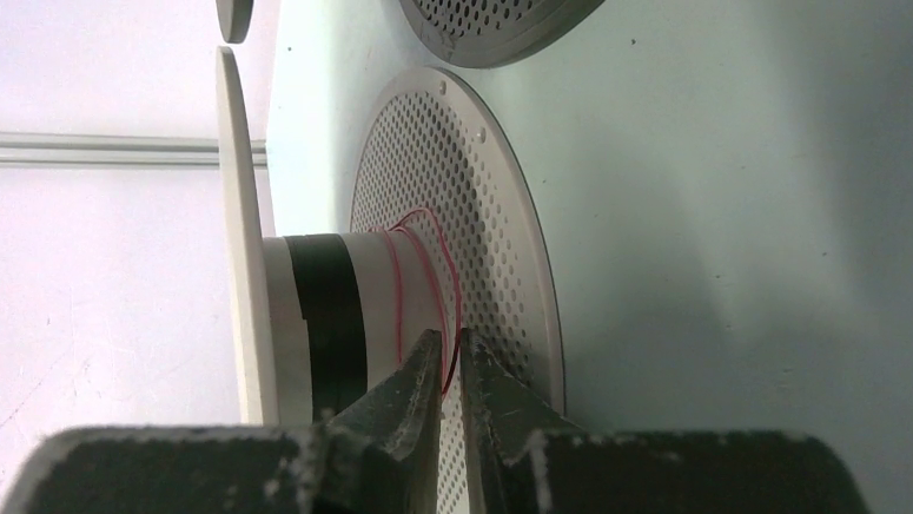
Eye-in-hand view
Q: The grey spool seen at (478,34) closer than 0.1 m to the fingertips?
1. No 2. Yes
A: 2.
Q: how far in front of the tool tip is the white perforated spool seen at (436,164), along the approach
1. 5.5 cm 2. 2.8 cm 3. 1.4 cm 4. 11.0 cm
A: 1.
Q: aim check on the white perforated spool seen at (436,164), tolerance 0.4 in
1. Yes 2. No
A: 2.
